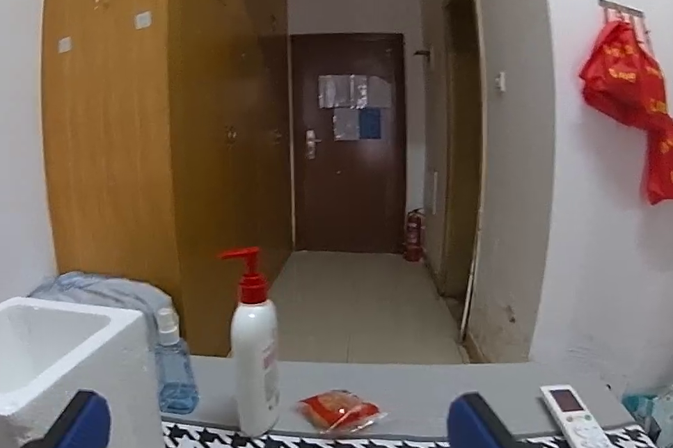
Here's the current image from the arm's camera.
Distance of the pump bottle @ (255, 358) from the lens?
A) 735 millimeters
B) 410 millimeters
B

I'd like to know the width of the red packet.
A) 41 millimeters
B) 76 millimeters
B

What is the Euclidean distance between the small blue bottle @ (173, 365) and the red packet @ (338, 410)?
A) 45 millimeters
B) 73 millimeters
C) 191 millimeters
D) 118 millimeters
C

